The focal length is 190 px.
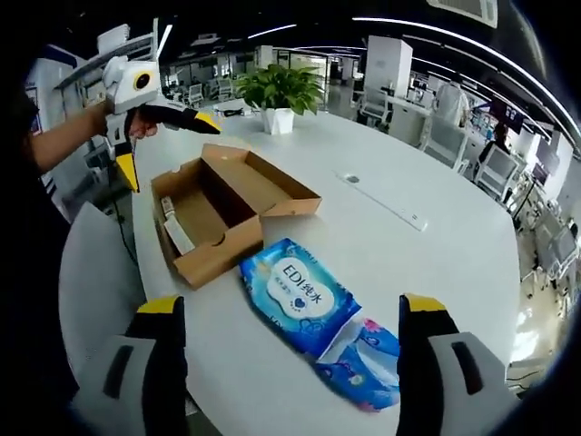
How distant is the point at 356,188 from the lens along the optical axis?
20.19 inches

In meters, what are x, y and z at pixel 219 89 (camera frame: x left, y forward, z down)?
(2.288, 4.815, -3.972)

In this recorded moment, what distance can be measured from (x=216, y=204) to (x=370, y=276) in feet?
1.251

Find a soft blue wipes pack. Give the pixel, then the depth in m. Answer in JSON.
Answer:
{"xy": [304, 300], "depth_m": 0.254}

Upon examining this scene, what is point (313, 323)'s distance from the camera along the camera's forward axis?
0.756 ft

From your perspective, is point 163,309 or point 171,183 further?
point 171,183

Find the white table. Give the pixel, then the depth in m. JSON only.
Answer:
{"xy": [408, 246], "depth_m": 0.364}

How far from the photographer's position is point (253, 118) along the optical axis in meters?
1.028

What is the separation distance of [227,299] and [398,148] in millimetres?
910

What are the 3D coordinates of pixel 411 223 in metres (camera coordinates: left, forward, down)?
(-0.303, 0.415, 0.023)

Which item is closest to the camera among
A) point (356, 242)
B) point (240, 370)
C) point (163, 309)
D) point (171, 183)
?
point (163, 309)

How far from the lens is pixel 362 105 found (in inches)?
110.11

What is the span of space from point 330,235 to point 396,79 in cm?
569.6

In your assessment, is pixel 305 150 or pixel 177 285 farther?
pixel 305 150

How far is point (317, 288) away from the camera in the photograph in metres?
0.268

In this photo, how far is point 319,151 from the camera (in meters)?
0.681

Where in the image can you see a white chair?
(90, 300)

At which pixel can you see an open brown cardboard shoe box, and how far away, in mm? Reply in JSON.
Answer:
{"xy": [227, 205], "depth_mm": 406}

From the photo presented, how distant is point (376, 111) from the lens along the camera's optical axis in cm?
264.9

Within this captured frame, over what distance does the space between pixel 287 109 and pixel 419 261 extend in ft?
2.355

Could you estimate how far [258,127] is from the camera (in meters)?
0.890

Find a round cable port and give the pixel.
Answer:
(351, 178)

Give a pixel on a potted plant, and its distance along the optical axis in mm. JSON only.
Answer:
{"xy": [278, 90], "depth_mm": 639}
